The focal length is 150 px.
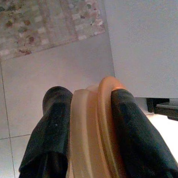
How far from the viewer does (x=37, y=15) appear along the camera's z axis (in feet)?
2.08

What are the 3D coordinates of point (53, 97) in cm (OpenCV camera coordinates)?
(-1.9, 0.5, 8.1)

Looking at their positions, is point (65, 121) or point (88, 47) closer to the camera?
point (65, 121)

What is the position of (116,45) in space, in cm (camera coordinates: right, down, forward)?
(11.2, -17.9, 62.2)

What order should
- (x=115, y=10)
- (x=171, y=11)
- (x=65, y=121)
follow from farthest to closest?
(x=115, y=10), (x=171, y=11), (x=65, y=121)

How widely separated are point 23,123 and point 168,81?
548 mm

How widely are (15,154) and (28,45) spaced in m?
0.46

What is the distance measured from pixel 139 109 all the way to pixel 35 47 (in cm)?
64.1

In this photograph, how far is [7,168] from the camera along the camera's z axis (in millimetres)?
594

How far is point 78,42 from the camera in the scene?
66.2cm

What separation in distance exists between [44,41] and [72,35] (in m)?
0.13

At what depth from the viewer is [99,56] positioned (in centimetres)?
67.4

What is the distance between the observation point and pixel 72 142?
0.07 m

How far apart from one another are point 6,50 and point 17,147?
0.41 metres

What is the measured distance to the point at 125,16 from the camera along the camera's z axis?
1.678 feet

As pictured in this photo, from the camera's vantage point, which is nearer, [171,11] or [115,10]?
[171,11]

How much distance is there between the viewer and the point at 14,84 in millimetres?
613

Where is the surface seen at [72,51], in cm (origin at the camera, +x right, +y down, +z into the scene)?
(-7.4, -16.7, 65.5)

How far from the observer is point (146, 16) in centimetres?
40.6

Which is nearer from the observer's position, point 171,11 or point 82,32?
point 171,11

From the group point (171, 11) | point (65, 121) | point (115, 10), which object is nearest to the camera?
point (65, 121)

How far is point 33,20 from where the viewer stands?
631 millimetres

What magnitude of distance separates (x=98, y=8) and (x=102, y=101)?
0.71 meters
